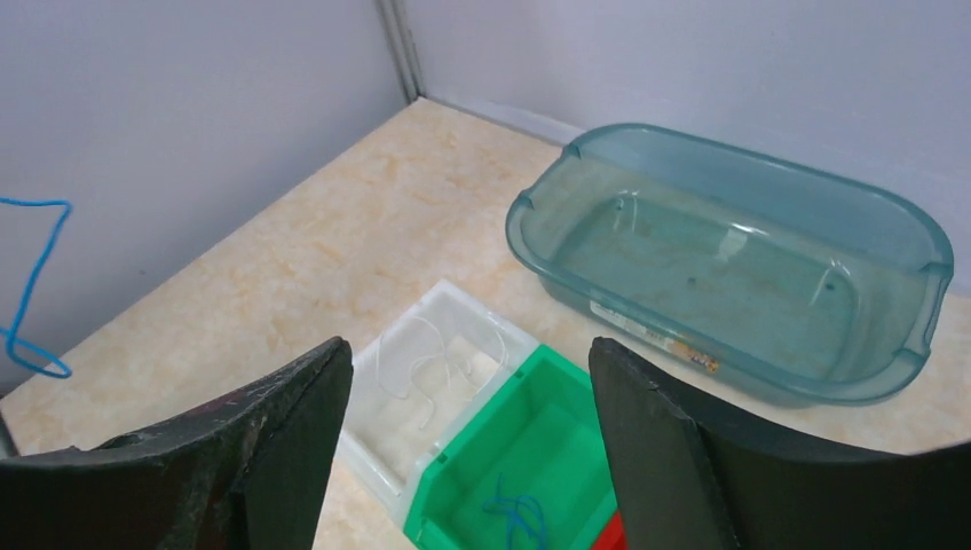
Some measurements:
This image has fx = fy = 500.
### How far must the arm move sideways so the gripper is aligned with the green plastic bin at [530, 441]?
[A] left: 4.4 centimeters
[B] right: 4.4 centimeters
[B]

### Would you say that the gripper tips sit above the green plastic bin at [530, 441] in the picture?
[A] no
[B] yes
[B]

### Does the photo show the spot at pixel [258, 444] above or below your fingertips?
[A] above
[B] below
[B]

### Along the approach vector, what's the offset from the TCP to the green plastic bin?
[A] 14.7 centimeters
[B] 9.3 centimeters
[B]

